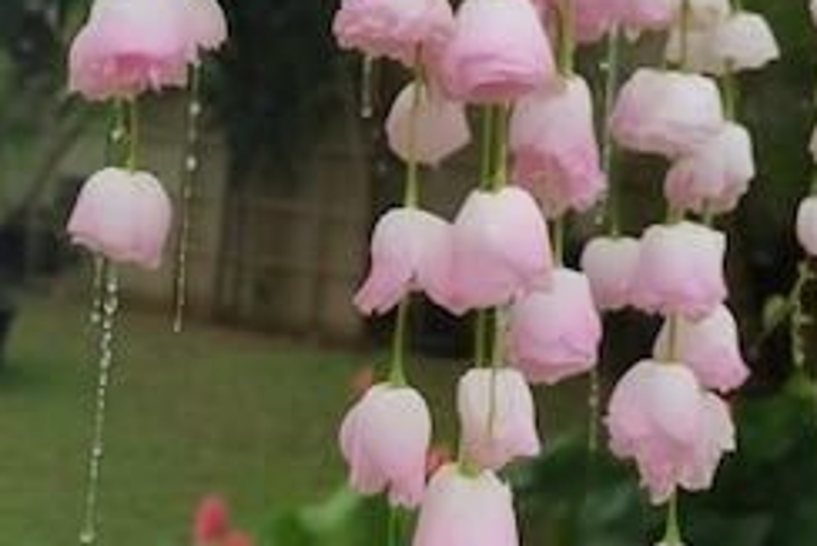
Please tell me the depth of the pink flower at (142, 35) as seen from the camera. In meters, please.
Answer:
1.65
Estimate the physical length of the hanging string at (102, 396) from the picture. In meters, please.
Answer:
0.15
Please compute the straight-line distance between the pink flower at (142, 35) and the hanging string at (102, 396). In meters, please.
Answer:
0.28
